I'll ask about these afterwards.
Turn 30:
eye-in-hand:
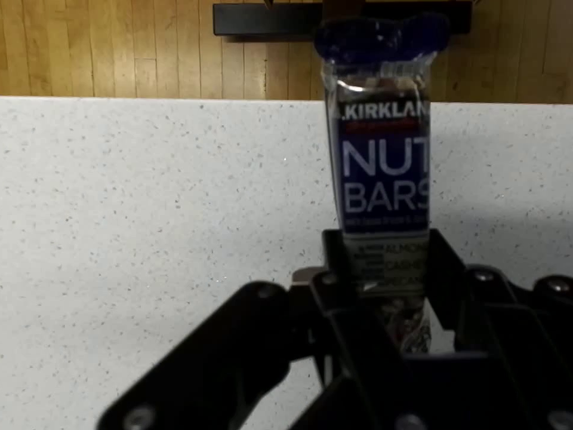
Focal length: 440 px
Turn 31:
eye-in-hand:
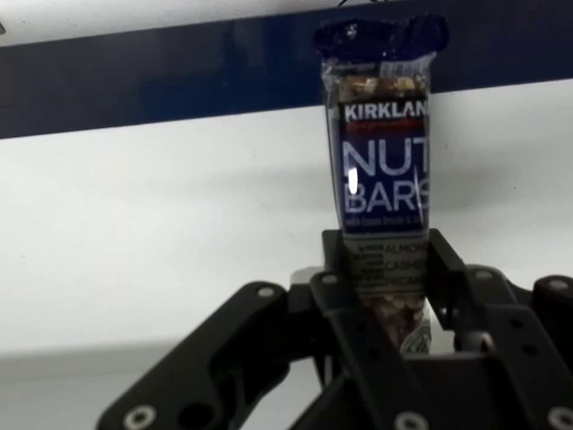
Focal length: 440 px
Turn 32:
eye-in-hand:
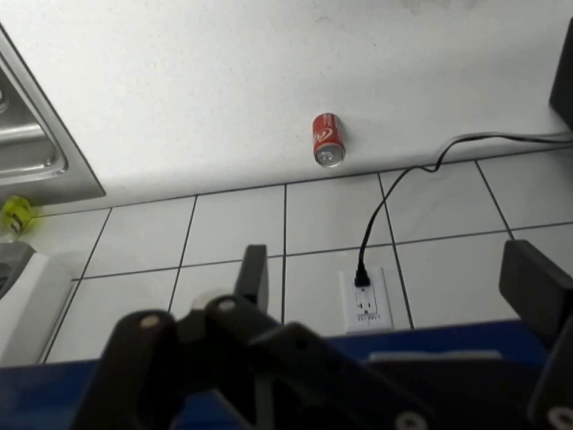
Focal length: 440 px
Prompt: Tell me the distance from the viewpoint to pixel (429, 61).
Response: 759 millimeters

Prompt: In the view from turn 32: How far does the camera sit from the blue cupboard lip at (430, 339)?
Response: 286 millimeters

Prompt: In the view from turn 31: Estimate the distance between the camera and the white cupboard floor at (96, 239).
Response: 249 millimeters

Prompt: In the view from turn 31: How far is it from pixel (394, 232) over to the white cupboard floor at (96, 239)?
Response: 177 millimeters

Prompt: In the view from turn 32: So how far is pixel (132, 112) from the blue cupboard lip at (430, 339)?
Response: 734 millimeters

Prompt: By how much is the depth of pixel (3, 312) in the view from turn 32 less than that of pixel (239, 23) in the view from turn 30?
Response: 336 millimeters

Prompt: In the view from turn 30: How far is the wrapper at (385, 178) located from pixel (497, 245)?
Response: 214 millimeters

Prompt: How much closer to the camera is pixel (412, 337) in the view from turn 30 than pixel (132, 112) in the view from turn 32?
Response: 689 millimeters

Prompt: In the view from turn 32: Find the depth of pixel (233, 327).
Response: 105 millimeters

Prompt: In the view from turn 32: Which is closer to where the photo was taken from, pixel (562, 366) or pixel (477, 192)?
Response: pixel (562, 366)

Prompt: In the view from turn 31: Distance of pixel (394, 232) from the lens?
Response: 146 millimeters

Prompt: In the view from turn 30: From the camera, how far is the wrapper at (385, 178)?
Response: 141 millimeters

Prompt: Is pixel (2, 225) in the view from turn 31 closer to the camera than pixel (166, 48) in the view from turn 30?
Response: yes

